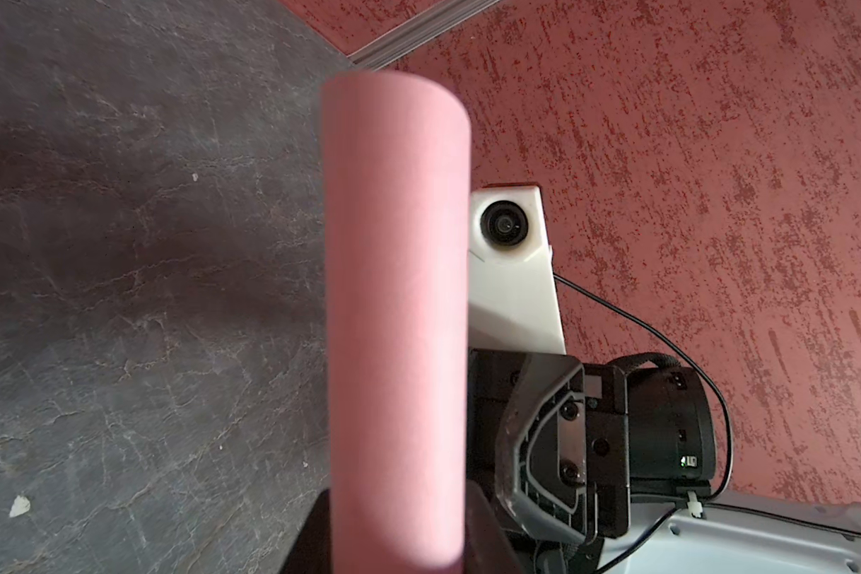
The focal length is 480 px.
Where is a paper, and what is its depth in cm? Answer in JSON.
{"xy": [394, 295], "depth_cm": 6.4}
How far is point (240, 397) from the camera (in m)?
0.371
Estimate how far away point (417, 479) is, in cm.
6.4
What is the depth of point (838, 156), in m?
0.606
